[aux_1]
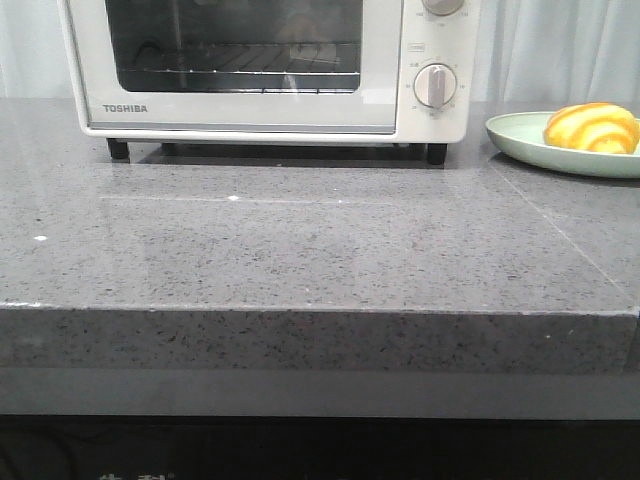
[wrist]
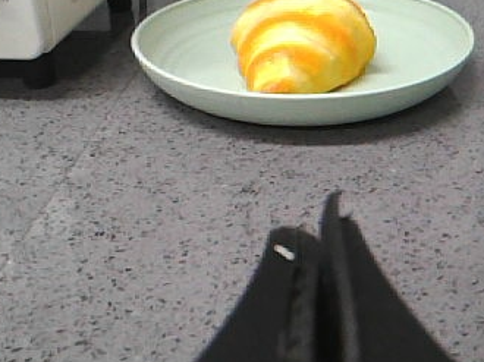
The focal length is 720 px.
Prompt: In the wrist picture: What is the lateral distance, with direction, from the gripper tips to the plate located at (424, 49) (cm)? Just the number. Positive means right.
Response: 7.0

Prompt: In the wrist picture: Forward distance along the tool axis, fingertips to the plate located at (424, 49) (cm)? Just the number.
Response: 32.7

